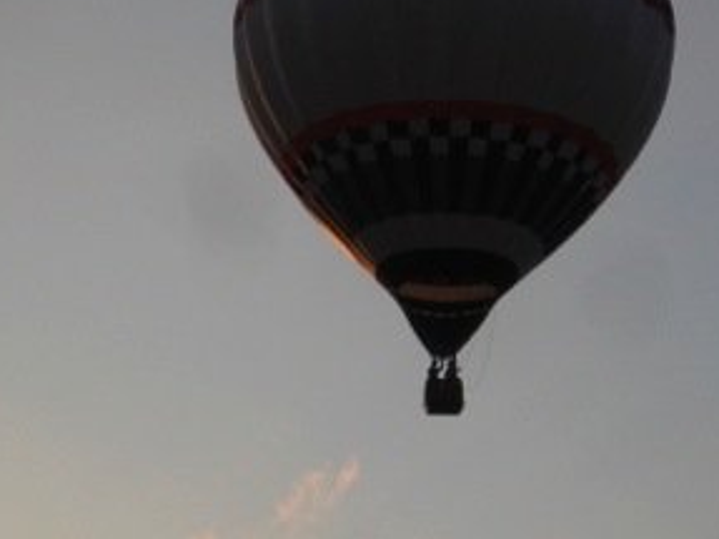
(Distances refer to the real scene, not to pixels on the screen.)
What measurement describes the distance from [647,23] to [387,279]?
5310 mm

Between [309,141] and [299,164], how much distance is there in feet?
1.77

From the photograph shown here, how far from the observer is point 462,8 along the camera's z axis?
4572 centimetres

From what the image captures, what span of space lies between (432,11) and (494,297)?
4418mm

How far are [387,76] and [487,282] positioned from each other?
3.35 meters

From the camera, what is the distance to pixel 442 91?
45928 millimetres

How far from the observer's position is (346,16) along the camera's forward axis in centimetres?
4600

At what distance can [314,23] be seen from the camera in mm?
46223

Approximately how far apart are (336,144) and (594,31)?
13.2 ft

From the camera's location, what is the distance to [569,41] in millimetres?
46016

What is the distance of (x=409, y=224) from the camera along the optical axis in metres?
46.2

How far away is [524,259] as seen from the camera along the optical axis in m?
47.1

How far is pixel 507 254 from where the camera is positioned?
153 ft

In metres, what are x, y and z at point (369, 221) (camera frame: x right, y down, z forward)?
(0.14, -0.68, 46.65)

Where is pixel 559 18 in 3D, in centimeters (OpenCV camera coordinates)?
(283, -354, 4592)

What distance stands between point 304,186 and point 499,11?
4.09 meters

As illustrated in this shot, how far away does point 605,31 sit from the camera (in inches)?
1826

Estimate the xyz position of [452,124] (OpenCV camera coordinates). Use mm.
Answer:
(1307, -2049, 45900)
